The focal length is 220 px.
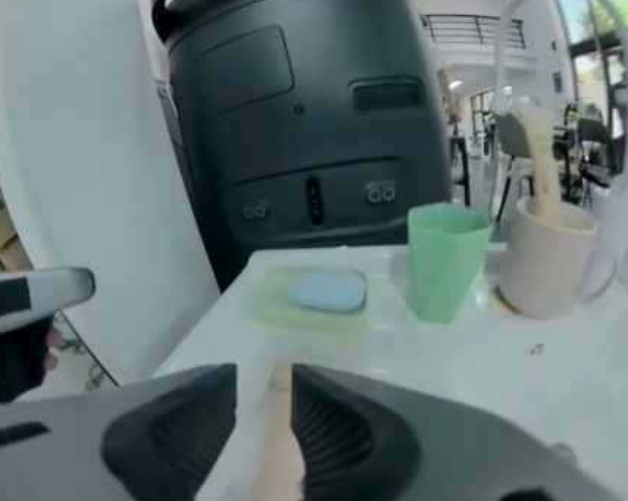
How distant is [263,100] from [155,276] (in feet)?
1.117

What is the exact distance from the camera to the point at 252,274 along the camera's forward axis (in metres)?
0.286

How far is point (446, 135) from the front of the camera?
375 mm

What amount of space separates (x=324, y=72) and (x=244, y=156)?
19.4 centimetres

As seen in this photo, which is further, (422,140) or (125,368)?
(422,140)

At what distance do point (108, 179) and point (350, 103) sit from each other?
378mm

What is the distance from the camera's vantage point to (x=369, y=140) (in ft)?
1.139

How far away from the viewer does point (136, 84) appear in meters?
0.225

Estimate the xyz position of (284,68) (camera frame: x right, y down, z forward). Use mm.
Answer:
(-35, -294, 297)

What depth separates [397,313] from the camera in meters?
0.217

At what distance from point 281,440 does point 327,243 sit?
330mm

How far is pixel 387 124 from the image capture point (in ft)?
1.108

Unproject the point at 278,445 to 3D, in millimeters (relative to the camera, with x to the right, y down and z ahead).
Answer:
(-19, 141, 127)

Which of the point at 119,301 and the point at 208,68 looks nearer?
the point at 119,301

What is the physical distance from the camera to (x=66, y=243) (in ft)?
0.522

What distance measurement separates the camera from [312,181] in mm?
377

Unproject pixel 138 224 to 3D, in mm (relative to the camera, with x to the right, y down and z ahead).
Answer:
(-252, -40, 258)

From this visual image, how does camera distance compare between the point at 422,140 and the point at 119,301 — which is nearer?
the point at 119,301

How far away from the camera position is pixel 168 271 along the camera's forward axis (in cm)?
31.1

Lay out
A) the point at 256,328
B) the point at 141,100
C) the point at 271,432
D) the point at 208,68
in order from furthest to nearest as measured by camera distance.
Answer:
the point at 208,68
the point at 141,100
the point at 256,328
the point at 271,432

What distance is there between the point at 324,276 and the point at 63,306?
234 millimetres

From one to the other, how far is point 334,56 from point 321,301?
365 mm

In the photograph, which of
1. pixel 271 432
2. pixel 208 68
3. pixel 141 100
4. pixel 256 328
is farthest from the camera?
pixel 208 68
